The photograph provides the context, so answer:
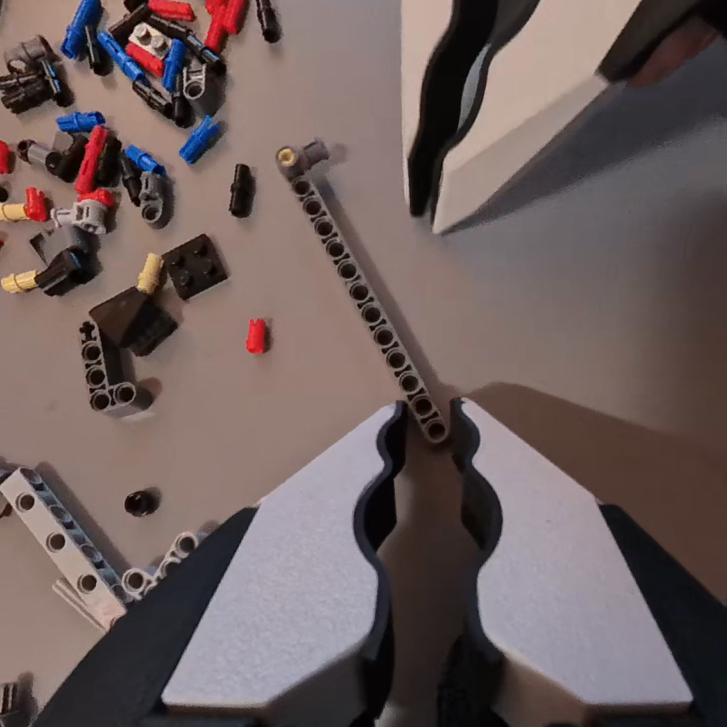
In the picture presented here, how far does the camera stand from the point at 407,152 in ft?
0.503

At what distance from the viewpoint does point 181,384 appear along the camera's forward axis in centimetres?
17.4

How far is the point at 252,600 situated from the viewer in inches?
2.89

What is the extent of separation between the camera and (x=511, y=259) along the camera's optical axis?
16.3 cm

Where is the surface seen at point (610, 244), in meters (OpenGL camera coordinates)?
(0.076, 0.035, -0.158)

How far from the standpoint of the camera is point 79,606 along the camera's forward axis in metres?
0.154

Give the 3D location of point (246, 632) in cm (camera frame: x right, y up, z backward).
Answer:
(-1.6, -3.8, -6.8)

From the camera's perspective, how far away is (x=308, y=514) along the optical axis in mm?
91

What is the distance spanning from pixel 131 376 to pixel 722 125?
7.88 inches

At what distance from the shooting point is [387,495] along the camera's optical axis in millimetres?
101

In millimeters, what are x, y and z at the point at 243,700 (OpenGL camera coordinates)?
(-15, -41, -59)

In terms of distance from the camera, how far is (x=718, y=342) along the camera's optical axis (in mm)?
141

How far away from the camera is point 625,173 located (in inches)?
6.44
